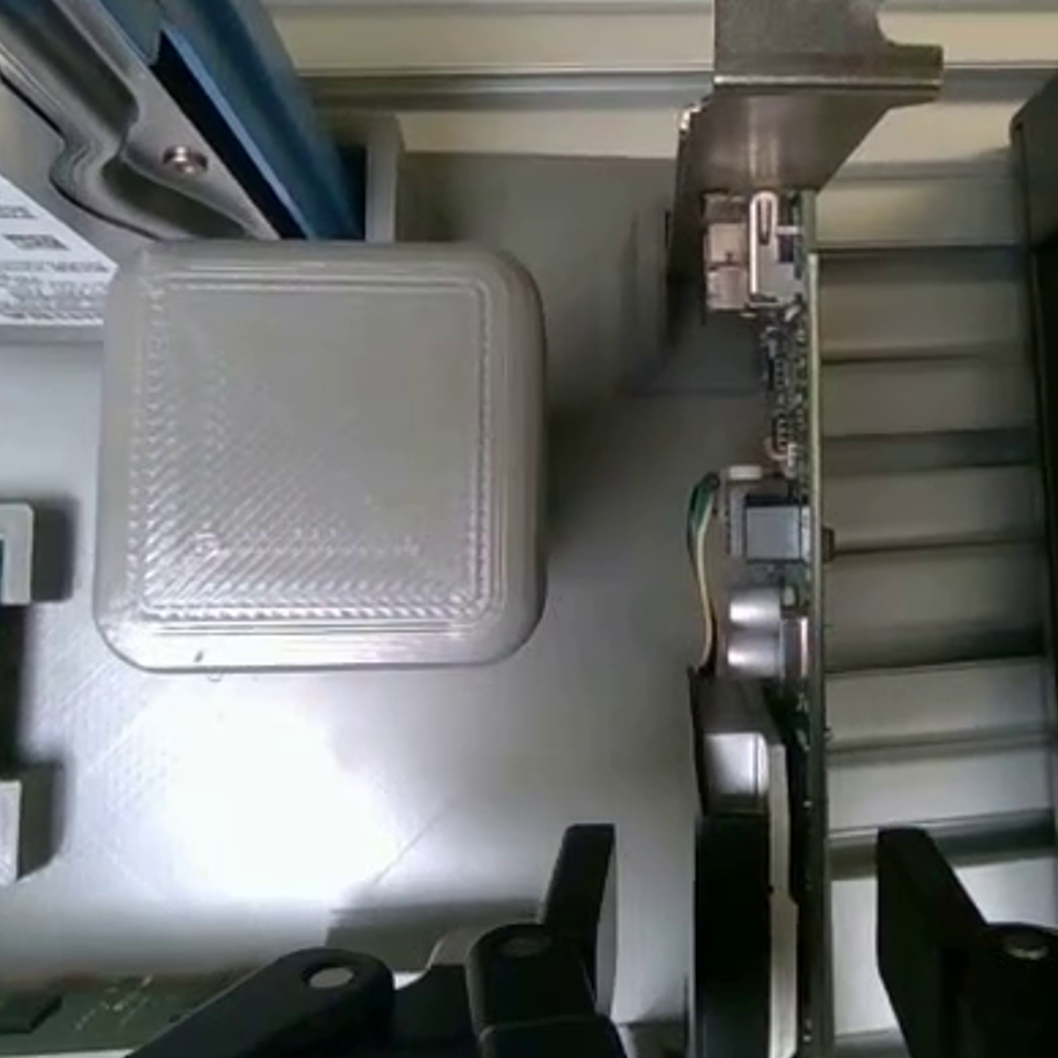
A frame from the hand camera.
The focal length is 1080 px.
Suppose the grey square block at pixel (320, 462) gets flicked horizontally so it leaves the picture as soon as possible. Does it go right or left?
left
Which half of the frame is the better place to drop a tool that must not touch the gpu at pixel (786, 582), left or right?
left
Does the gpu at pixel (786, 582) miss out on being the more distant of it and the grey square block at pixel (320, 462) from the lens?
no
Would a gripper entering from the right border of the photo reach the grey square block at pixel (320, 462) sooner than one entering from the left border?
no
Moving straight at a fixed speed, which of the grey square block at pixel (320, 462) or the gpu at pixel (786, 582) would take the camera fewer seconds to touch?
the grey square block
